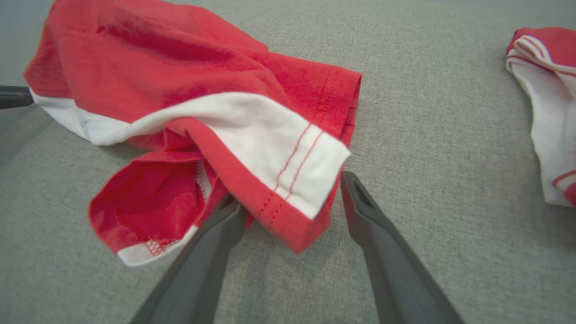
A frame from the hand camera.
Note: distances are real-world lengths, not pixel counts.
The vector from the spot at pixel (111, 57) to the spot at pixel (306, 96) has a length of 0.13 m.
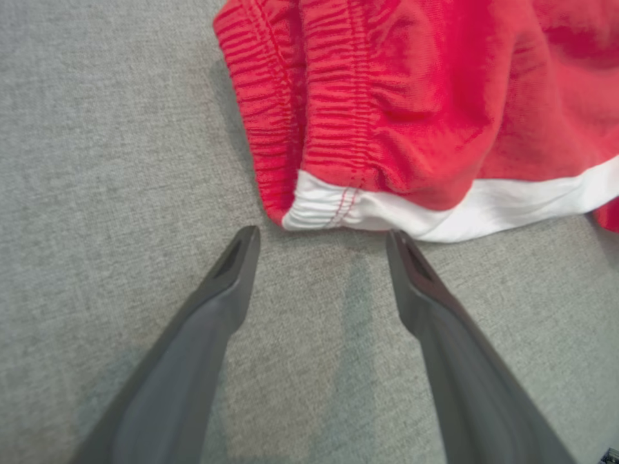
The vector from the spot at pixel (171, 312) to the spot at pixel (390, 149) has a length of 0.08 m.
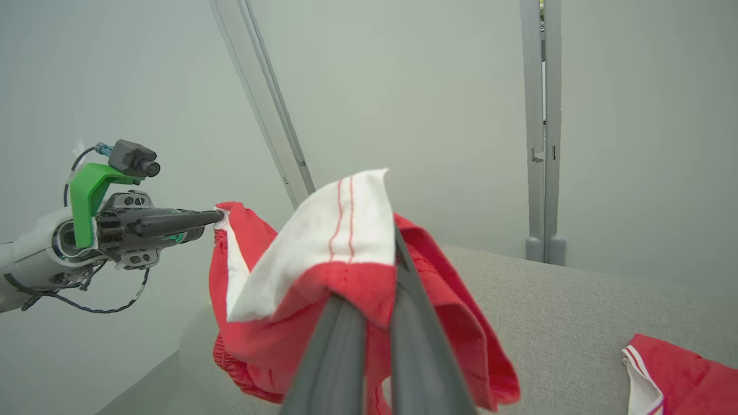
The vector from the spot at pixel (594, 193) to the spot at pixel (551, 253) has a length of 0.20 m.
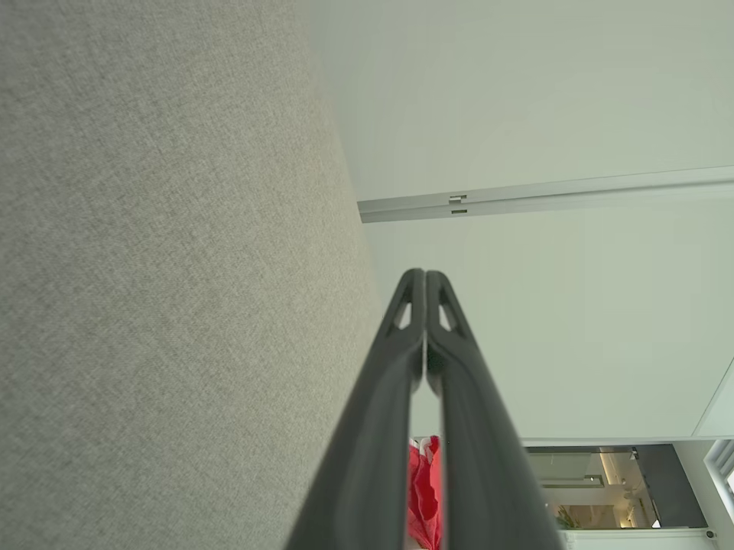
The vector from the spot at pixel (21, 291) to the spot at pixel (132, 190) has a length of 0.05 m.
